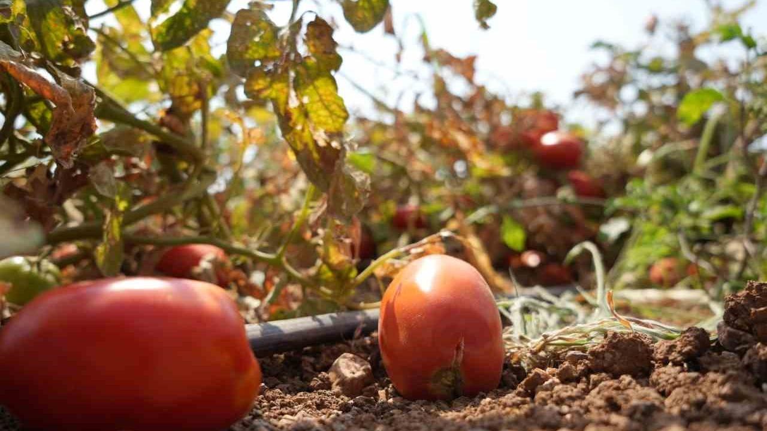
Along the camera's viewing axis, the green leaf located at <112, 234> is 0.56 m out.
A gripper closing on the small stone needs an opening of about 0.02 m.
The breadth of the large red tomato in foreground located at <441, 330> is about 0.06 m.
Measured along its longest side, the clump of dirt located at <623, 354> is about 0.03 m.
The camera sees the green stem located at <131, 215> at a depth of 0.60 m.
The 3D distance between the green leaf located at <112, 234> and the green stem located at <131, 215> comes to 0.05 m.
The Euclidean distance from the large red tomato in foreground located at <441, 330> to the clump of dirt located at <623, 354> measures 0.08 m.
